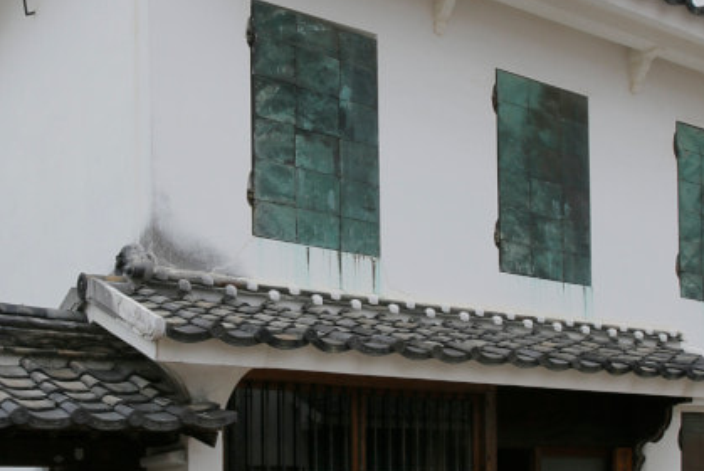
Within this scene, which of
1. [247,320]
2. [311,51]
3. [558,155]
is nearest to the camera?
[247,320]

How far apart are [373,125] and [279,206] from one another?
117 cm

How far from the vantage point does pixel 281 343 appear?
780 cm

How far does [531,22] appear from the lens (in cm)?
1155

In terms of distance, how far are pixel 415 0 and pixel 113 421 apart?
15.5ft

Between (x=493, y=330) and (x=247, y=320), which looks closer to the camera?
(x=247, y=320)

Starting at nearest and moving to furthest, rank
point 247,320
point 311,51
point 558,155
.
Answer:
point 247,320, point 311,51, point 558,155

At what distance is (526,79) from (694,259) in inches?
115

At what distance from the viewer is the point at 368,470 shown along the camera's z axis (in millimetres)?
9434

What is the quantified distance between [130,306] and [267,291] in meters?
1.57

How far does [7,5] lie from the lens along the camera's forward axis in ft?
40.3

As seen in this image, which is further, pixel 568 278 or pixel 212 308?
pixel 568 278

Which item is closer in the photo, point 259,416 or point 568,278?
point 259,416

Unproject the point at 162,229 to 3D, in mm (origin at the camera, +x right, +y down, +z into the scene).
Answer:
(-1310, -42, 8918)

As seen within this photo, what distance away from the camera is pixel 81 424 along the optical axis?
7.39 m

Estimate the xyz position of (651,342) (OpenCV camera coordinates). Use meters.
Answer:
(2.69, 0.95, 11.80)

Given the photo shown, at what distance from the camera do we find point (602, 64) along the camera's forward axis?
1221 cm

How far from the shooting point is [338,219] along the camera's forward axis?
9.92 meters

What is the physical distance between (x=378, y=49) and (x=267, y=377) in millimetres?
2969

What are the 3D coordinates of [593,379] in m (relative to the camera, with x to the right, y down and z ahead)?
(1.81, 1.07, 9.86)

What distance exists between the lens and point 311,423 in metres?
9.17

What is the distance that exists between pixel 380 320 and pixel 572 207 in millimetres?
3097

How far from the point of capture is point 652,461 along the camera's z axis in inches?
486
